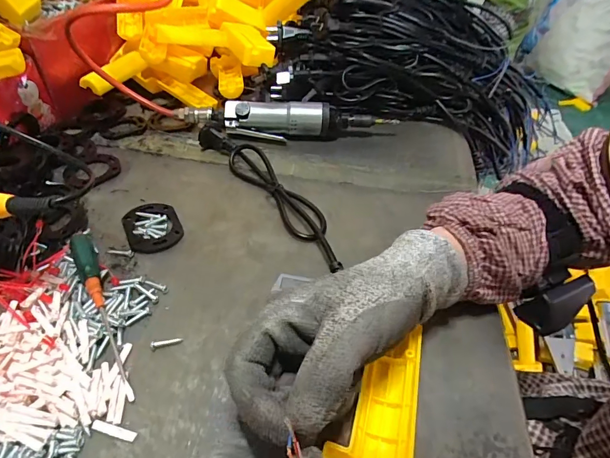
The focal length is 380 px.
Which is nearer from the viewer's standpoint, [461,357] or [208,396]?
[208,396]

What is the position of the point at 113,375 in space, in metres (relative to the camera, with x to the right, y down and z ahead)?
(-0.129, 0.098, 0.250)

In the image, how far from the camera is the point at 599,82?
7.104 ft

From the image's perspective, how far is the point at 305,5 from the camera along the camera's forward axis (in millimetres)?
534

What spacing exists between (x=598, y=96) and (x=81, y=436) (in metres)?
2.760

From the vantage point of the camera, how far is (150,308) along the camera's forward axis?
29.3 cm

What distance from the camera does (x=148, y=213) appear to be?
1.178 feet

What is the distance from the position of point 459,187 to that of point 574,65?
2.198 m

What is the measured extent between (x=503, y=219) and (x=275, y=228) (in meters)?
0.190

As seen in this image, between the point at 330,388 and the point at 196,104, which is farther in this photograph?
the point at 196,104

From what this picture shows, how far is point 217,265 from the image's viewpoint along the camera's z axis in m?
0.332

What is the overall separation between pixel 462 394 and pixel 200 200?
0.283m

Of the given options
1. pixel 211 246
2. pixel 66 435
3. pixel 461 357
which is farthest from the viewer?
pixel 211 246

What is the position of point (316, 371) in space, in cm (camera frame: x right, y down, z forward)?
(0.5, 6.7, 18.3)

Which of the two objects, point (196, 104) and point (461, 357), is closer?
point (461, 357)

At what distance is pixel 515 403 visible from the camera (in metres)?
0.263

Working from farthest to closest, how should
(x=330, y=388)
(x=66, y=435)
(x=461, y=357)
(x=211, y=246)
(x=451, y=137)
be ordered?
(x=451, y=137)
(x=211, y=246)
(x=461, y=357)
(x=66, y=435)
(x=330, y=388)

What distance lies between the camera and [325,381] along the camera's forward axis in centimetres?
18.0

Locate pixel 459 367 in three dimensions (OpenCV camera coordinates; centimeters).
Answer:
(10.9, 9.8, 28.1)

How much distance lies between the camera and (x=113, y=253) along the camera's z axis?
13.01 inches

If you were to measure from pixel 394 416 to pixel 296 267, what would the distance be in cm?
13.8

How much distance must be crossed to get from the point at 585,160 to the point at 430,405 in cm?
23.1

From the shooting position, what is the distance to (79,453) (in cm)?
22.0
